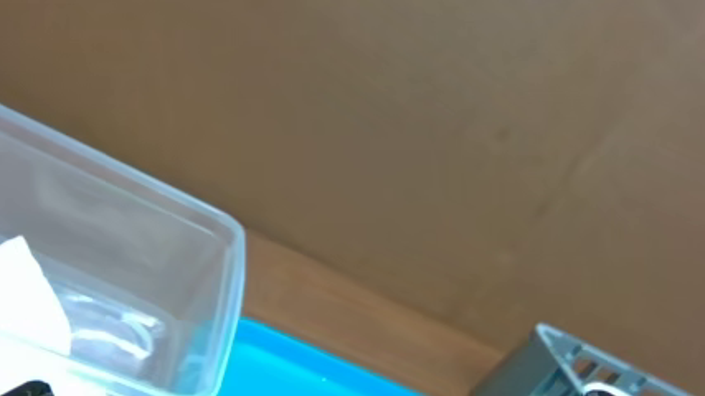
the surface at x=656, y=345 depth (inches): 29
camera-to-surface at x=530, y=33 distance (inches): 23
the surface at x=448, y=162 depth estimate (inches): 24
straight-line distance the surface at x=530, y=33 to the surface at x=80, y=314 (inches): 20
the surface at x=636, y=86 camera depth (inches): 24
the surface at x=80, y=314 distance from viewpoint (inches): 14
